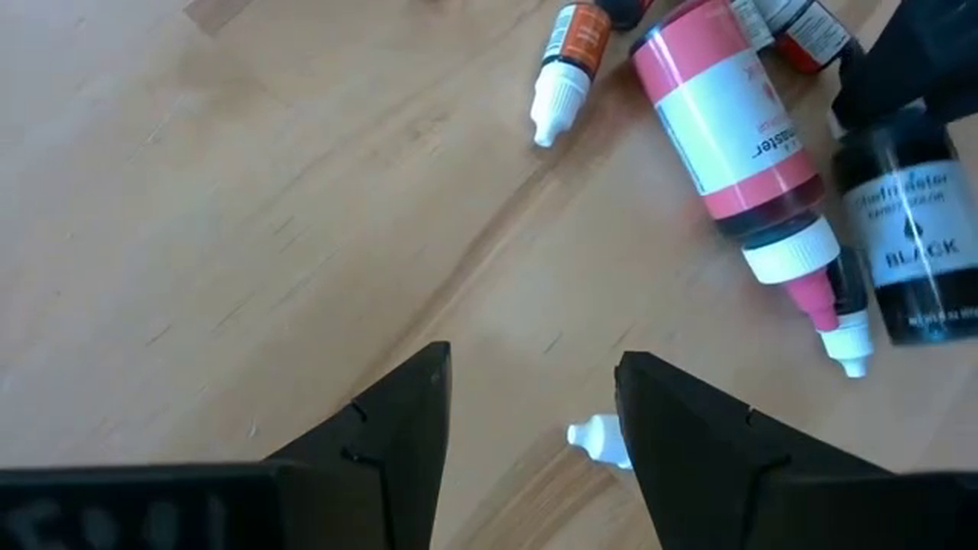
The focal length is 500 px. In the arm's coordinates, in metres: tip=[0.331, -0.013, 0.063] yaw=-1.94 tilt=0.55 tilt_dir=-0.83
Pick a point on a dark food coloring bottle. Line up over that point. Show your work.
Dark food coloring bottle: pixel (902, 177)
Going straight down, the gripper lands at: (478, 360)
Gap right in the image ≈ 0.140 m
Gap up in the image ≈ 0.062 m
Image right, in the arm's axes = (cos(yaw), sin(yaw)) = (cos(-1.94), sin(-1.94)) = (-0.361, -0.933)
Image up, in the arm's axes = (-sin(yaw), cos(yaw)) = (0.933, -0.361)
Move = gap right × image right + gap up × image up = 0.140 × (-0.361, -0.933) + 0.062 × (0.933, -0.361) = (0.007, -0.153) m
Target = tip + move = (0.331, -0.013) + (0.007, -0.153) = (0.338, -0.166) m
Distance to move = √(0.007² + (-0.153)²) = 0.153 m
Lined up already (within 0.02 m)? 0.153 ≥ 0.02, so no
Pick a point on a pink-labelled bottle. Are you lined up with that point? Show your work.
Pink-labelled bottle: pixel (725, 119)
Going straight down, the gripper lands at: (478, 360)
Gap right in the image ≈ 0.071 m
Gap up in the image ≈ 0.076 m
Image right, in the arm's axes = (cos(yaw), sin(yaw)) = (cos(-1.94), sin(-1.94)) = (-0.361, -0.933)
Image up, in the arm's axes = (-sin(yaw), cos(yaw)) = (0.933, -0.361)
Move = gap right × image right + gap up × image up = 0.071 × (-0.361, -0.933) + 0.076 × (0.933, -0.361) = (0.045, -0.094) m
Target = tip + move = (0.331, -0.013) + (0.045, -0.094) = (0.376, -0.107) m
Distance to move = √(0.045² + (-0.094)²) = 0.104 m
Lined up (within 0.02 m)? 0.104 ≥ 0.02, so no
